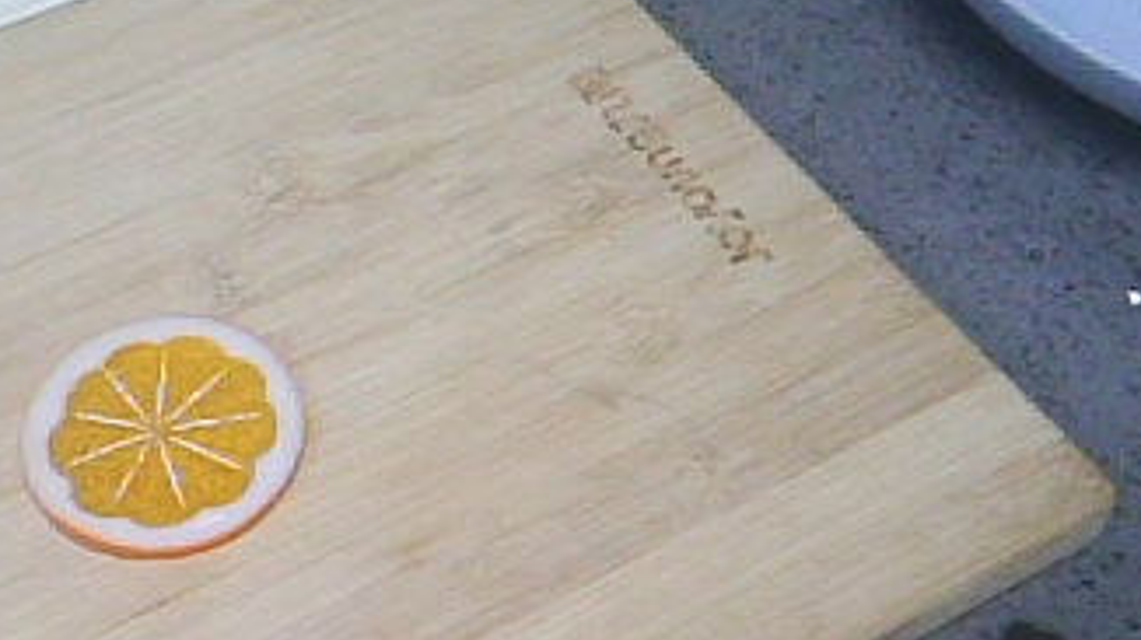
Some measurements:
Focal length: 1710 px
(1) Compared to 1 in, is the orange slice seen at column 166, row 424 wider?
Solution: yep
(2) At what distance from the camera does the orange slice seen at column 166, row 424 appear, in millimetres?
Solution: I'd estimate 350 mm.
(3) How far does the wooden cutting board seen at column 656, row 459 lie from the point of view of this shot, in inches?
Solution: It's roughly 13.6 in from the lens.
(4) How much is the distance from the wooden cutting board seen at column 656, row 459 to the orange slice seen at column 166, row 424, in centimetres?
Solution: ~10.0 cm
